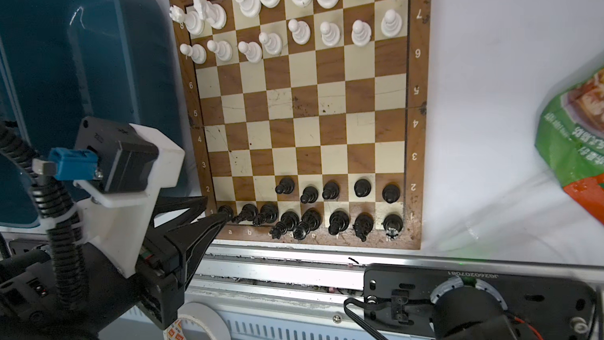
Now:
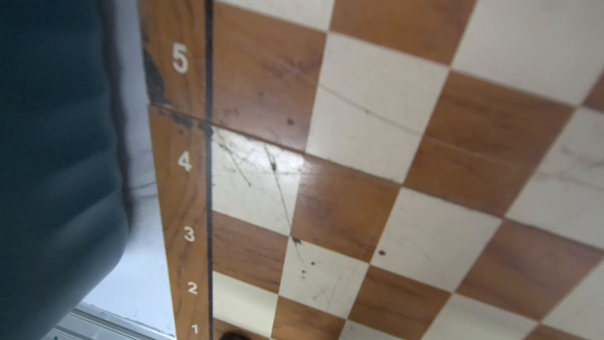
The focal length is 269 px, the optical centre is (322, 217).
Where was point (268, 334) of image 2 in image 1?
[234, 199]
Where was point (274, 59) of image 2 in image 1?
[213, 105]
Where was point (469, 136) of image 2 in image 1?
[252, 104]
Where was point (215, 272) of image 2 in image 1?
[213, 177]
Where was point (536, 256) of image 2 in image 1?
[281, 126]
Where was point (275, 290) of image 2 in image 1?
[230, 175]
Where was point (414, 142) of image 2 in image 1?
[244, 110]
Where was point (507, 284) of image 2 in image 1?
[281, 138]
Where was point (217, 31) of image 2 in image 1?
[201, 104]
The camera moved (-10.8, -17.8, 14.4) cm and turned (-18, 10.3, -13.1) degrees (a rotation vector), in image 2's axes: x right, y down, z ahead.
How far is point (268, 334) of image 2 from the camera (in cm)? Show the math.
Same point in image 1: (234, 199)
Lens distortion: small, but non-square pixels can throw off triangulation
Depth ≈ 10.9 cm
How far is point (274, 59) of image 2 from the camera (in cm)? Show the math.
Same point in image 1: (213, 105)
Lens distortion: small, but non-square pixels can throw off triangulation
Depth ≈ 6.0 cm
